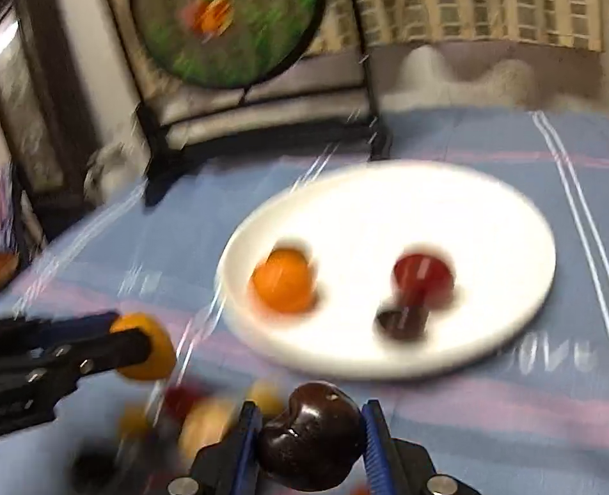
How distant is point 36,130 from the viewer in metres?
1.385

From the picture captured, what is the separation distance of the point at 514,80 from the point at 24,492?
4.019 ft

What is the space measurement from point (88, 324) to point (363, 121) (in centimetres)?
40.5

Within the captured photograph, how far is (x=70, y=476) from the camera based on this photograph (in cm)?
19.9

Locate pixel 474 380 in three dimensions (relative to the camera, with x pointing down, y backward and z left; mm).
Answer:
(73, -198, -97)

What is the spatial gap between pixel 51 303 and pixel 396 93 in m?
1.012

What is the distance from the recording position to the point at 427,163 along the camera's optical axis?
441 mm

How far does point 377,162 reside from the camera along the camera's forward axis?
1.491 feet

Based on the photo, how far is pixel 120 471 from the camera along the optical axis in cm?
20.1

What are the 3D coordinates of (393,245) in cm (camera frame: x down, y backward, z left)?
(-0.2, -32.3, -7.4)

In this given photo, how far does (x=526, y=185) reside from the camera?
34.9cm

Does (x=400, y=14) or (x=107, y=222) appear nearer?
(x=107, y=222)

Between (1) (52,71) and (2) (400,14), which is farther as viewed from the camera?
(1) (52,71)

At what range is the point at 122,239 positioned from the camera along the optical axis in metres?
0.483

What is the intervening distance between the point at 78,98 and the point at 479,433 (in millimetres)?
1769

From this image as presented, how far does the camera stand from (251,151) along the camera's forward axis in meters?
0.555

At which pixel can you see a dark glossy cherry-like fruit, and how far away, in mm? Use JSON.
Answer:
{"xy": [310, 446], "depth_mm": 95}

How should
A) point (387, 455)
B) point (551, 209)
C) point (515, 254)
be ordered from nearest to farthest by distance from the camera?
1. point (387, 455)
2. point (515, 254)
3. point (551, 209)
